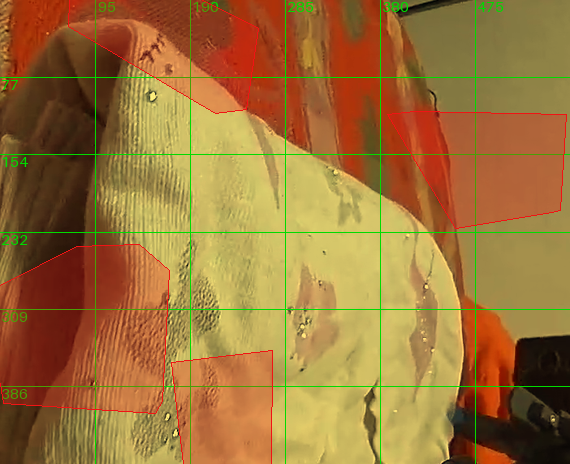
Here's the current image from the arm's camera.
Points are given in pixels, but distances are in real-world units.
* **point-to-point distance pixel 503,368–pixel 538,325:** 0.898 m.
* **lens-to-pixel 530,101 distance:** 1.230 m.
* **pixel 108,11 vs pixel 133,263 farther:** Pixel 108,11.
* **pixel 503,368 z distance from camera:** 0.404 m.
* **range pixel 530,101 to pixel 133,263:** 1.401 m.
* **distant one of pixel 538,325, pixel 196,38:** Pixel 538,325.
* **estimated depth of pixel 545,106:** 1.209 m.
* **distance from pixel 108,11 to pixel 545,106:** 1.335 m.
